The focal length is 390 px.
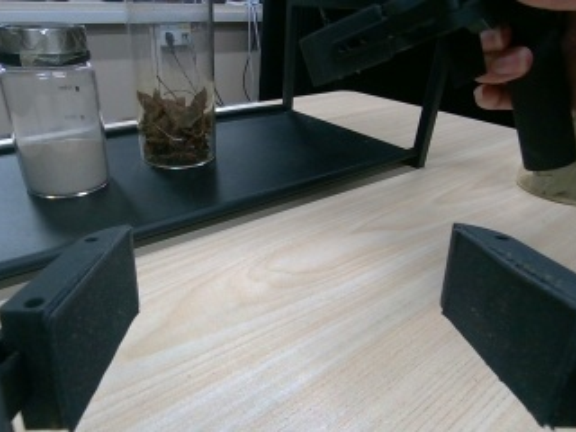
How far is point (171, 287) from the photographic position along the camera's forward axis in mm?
198

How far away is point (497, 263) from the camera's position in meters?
0.077

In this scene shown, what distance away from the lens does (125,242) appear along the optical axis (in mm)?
92

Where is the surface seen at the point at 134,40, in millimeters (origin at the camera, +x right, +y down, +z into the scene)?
(-111, -126, 272)

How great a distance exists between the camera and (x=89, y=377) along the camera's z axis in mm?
75

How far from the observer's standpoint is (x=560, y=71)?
0.656 feet

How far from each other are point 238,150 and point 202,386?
250 millimetres

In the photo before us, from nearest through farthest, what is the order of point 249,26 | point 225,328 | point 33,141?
point 225,328, point 33,141, point 249,26

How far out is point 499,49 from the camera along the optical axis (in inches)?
7.61

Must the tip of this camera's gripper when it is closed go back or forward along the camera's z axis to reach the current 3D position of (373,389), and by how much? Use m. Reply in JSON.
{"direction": "forward", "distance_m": 0.040}

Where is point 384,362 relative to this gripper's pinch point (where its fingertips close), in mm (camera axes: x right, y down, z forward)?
(39, 54, 52)

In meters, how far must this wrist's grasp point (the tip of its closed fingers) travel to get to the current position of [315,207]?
0.175

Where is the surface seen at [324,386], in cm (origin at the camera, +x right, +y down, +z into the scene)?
(1.4, 6.6, 15.4)

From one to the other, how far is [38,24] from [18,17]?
1.295m

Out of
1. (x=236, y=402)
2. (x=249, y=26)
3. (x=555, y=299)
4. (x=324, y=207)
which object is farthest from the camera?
(x=249, y=26)

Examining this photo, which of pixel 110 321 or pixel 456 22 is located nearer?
pixel 110 321

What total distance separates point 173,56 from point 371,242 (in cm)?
18.8

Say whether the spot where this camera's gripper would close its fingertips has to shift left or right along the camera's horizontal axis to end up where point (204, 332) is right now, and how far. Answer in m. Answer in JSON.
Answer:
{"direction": "left", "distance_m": 0.039}

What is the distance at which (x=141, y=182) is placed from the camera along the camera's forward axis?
288 mm

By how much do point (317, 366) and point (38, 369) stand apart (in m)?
0.118

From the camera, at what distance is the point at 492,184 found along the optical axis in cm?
34.6

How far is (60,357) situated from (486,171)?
38.3 cm

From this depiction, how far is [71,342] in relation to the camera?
0.220ft

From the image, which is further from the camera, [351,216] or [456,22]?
[351,216]

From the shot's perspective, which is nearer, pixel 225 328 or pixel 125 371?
pixel 125 371

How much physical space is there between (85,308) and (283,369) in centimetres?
10.4

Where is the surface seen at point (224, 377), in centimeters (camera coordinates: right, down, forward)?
(-2.6, 6.4, 15.3)
